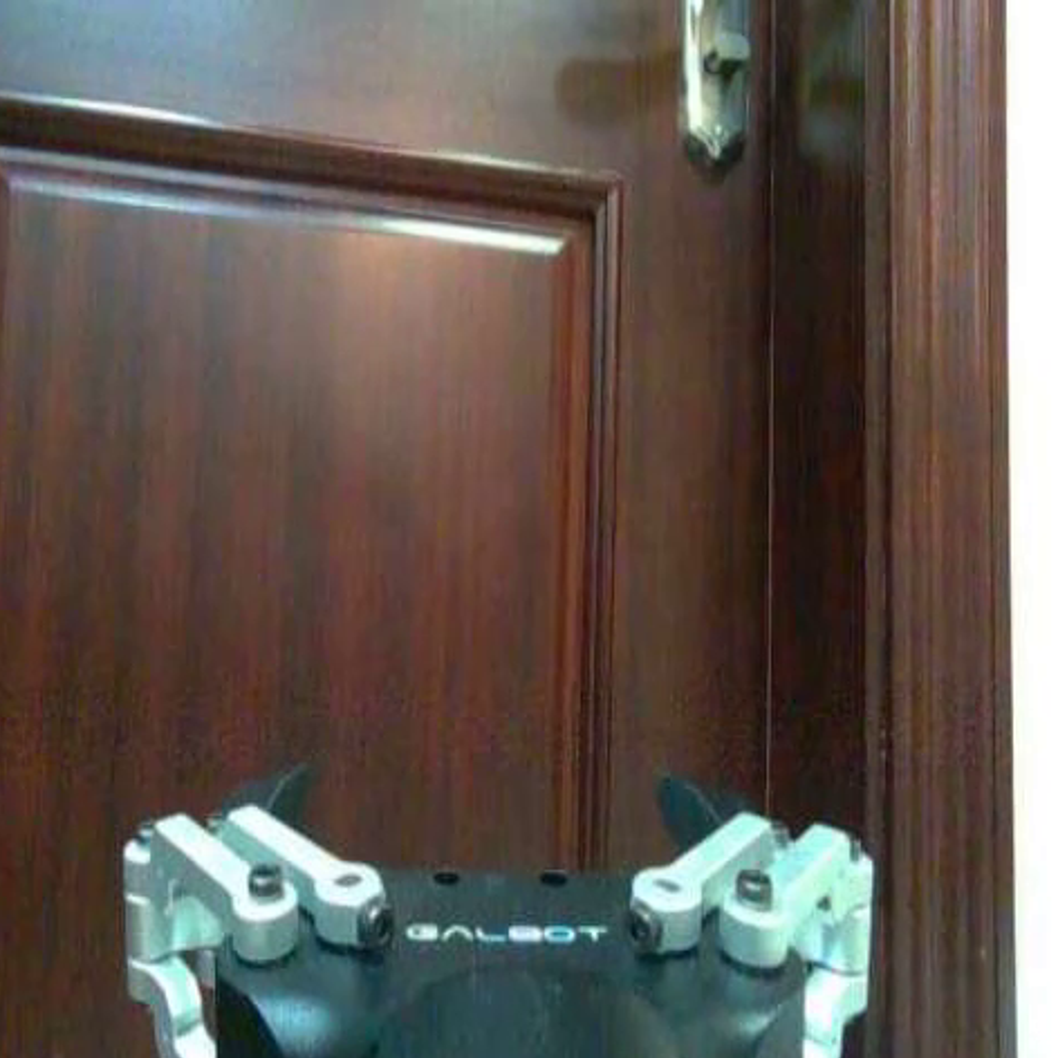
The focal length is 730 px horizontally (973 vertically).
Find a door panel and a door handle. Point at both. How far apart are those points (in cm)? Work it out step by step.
Door panel: pixel (261, 516), depth ≈ 48.2 cm
Door handle: pixel (711, 81), depth ≈ 52.9 cm
Gap across the image ≈ 39.5 cm
Depth gap = 52.9 − 48.2 = 4.7 cm
Total distance = √(gap across the image² + depth gap²) = √(39.5² + 4.7²) = 39.8 cm
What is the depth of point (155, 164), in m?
0.480
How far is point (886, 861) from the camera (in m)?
0.401
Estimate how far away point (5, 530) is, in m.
0.457
